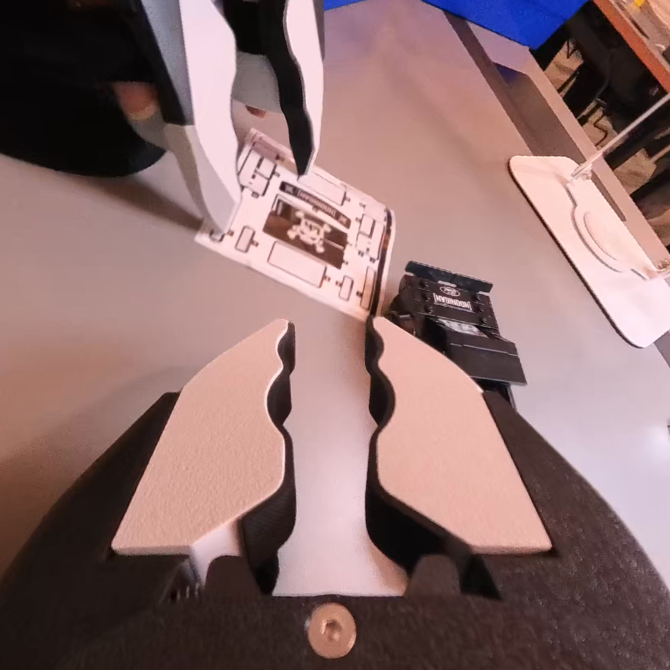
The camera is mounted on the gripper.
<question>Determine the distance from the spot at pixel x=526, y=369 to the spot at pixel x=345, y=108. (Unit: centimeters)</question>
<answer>Best guess: 24.1 cm.</answer>
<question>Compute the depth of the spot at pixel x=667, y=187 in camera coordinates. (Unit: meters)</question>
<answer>It's roughly 1.630 m from the lens.</answer>
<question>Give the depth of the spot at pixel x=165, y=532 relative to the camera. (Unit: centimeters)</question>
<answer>The spot at pixel x=165, y=532 sits about 6.3 cm away.</answer>
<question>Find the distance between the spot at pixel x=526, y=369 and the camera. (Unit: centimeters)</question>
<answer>Roughly 27.8 cm.</answer>
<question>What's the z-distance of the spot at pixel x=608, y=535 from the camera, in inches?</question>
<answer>About 2.5 in from the camera.</answer>
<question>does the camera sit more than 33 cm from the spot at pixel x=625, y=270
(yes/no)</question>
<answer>Yes.</answer>
